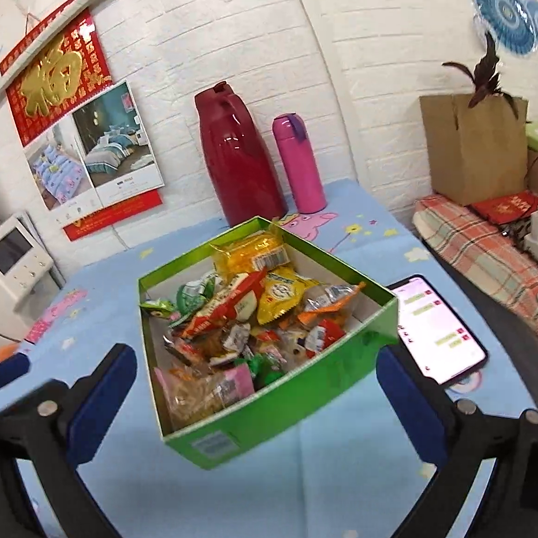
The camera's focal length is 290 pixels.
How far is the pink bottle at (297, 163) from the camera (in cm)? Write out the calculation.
Real size: about 6.3 cm
Edges: (283, 168), (315, 159)
Apparent size = sqrt((315 - 283)^2 + (168 - 159)^2) = 33 px
Depth = focal length * real size / apparent size = 290 * 6.3 / 33 = 55.4 cm
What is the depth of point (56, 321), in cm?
55.4
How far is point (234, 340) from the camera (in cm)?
25.8
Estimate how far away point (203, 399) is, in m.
0.19
